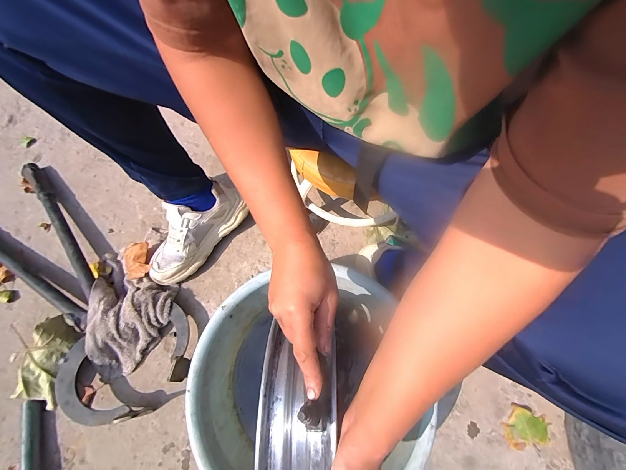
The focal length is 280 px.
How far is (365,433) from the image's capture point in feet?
0.847

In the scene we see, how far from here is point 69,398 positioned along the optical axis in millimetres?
480

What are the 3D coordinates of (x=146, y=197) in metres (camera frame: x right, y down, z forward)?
(-0.417, -0.094, 0.705)

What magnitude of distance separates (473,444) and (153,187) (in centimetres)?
73.6

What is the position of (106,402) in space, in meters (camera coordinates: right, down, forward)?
(-0.388, 0.313, 0.528)

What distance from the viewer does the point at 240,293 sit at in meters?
0.471

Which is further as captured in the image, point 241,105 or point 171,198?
point 171,198

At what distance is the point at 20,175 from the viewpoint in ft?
2.288

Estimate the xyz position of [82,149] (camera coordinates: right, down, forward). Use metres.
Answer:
(-0.618, -0.230, 0.754)

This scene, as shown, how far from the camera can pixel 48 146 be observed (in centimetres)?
76.3

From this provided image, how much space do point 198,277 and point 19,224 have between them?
46.8 cm

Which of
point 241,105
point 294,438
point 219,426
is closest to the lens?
point 241,105

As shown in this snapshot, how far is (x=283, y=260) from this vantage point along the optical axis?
302mm

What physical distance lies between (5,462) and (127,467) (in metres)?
0.211

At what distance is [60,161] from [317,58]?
2.820 ft

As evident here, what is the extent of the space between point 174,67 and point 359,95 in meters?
0.171

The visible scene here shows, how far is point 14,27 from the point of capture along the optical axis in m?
0.276

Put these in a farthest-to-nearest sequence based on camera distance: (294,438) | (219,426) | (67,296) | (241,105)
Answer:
(67,296), (219,426), (294,438), (241,105)

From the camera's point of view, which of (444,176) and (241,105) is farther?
(444,176)

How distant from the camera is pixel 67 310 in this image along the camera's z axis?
554 mm

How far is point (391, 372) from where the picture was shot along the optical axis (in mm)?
255

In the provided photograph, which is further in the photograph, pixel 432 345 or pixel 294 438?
pixel 294 438

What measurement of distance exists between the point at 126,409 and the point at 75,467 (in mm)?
143
